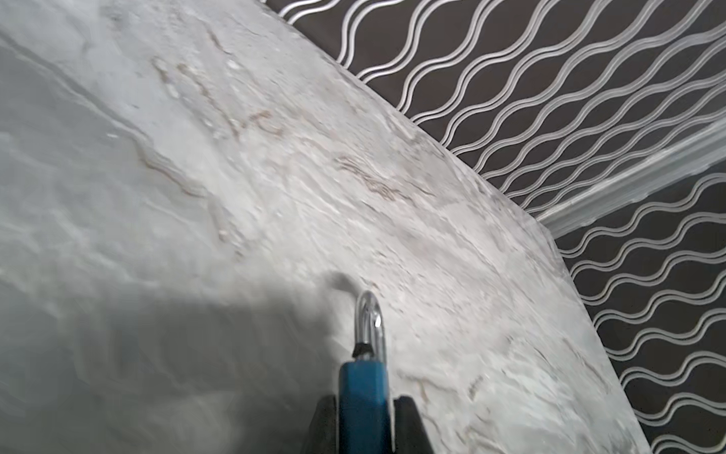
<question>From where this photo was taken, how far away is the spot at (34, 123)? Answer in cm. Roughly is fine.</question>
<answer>9</answer>
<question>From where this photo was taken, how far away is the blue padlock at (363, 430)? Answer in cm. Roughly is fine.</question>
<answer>8</answer>
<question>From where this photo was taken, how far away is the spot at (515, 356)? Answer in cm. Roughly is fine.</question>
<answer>25</answer>
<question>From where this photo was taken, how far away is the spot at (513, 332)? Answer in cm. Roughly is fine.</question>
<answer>27</answer>
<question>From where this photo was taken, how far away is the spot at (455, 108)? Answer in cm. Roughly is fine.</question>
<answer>36</answer>
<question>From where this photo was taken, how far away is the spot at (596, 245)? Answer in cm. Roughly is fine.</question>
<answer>56</answer>
